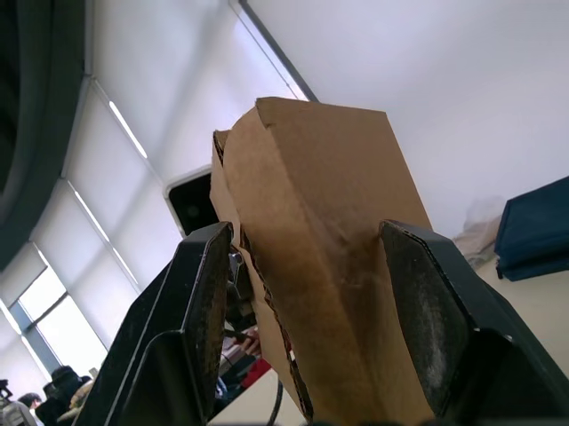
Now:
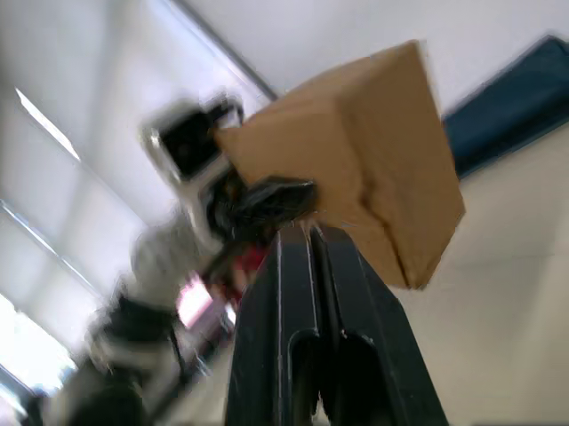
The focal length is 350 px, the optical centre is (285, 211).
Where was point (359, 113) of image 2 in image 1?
moved
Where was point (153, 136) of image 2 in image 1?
moved
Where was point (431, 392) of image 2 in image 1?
on the gripper
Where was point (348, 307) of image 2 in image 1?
on the gripper
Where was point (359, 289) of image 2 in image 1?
on the gripper
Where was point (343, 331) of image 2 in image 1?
on the gripper
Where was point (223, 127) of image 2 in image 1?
moved
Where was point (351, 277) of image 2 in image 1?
on the gripper
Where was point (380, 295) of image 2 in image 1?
on the gripper
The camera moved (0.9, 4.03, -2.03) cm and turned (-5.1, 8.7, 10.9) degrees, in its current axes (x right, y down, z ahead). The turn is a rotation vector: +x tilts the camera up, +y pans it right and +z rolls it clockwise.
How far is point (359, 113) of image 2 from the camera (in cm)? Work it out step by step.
Match in image 1: it moved, so can't triangulate
Depth: about 12.9 cm
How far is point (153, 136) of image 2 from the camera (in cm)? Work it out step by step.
Match in image 1: it moved, so can't triangulate
Depth: about 21.6 cm
